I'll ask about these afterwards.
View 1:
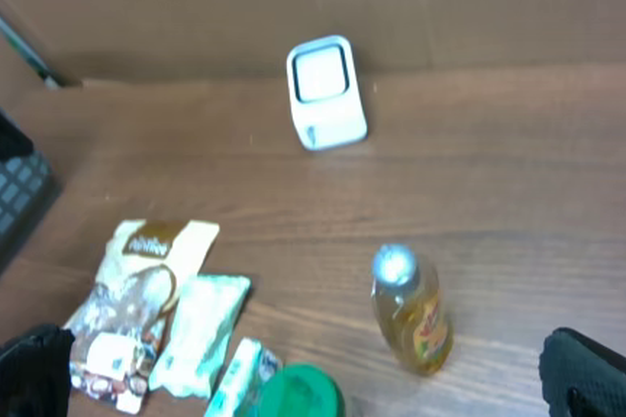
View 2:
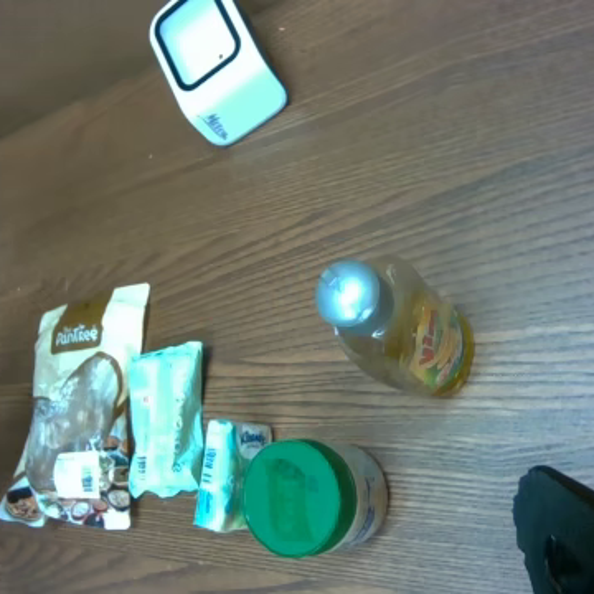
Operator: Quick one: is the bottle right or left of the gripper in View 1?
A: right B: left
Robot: A
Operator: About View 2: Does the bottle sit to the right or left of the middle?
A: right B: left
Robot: A
